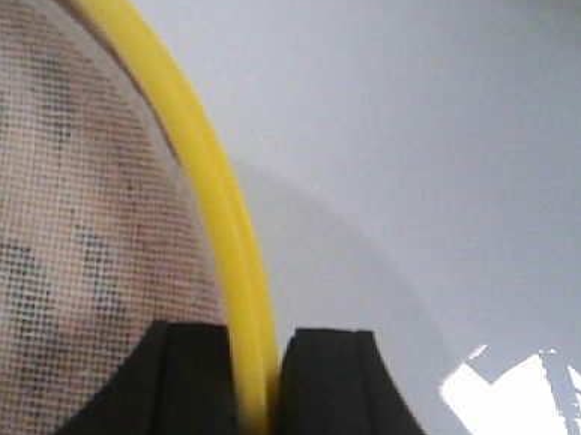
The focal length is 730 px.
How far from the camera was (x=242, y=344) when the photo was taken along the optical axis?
0.10 meters

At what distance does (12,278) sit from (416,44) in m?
0.16

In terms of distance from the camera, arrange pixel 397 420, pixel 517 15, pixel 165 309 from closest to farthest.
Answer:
1. pixel 397 420
2. pixel 165 309
3. pixel 517 15

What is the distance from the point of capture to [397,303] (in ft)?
0.77

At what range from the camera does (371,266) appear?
9.32 inches

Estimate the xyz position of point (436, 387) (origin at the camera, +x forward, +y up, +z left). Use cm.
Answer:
(23.2, -5.3, -4.5)

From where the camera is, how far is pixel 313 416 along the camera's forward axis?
0.302ft

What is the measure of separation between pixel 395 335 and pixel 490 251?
4.2cm

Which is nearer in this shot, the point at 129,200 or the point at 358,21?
the point at 129,200

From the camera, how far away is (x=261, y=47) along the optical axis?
0.803ft

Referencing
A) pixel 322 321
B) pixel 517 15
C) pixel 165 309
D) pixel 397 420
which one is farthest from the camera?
pixel 517 15

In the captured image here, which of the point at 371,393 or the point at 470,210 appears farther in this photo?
the point at 470,210

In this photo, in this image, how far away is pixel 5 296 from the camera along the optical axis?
140 mm

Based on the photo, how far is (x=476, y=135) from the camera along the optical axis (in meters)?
0.25

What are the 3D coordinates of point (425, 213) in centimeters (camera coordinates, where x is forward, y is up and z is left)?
(24.1, 0.1, -4.4)

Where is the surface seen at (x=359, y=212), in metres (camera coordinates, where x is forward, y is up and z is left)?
(0.239, 0.002, -0.022)

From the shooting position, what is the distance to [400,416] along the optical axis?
93 mm

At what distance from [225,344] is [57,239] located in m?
0.05

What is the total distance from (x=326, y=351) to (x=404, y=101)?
154mm

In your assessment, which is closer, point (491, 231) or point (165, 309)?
point (165, 309)

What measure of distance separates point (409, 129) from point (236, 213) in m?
0.15

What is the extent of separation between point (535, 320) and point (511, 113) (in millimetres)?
69

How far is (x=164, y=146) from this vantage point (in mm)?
132
